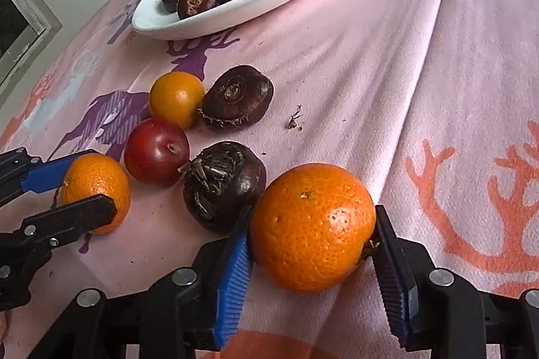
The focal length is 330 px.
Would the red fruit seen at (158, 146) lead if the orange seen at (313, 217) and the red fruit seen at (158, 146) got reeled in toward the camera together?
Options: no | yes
no
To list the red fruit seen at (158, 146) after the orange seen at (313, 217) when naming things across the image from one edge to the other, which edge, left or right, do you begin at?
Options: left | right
right
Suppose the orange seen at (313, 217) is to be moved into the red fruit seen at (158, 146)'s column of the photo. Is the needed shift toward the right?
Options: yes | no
no
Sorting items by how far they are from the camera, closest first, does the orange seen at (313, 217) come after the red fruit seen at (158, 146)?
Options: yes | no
no
